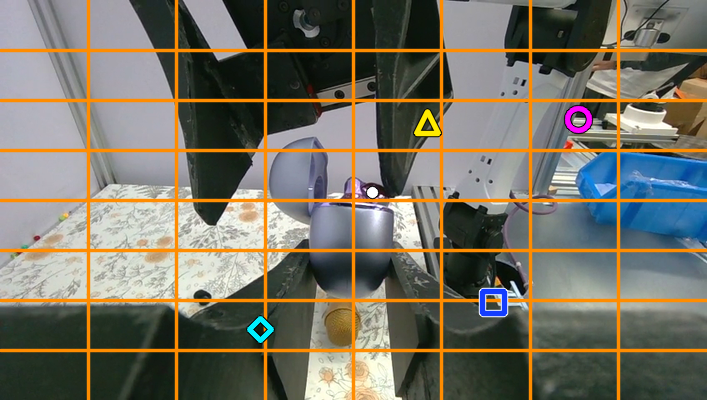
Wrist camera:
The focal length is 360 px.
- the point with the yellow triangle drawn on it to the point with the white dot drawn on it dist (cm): 6.6
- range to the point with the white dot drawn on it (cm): 11.7
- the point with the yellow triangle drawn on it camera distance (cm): 16.6
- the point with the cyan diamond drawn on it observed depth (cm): 6.6
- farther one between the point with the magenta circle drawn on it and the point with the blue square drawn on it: point with the magenta circle drawn on it
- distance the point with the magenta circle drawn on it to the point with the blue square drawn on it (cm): 106.7
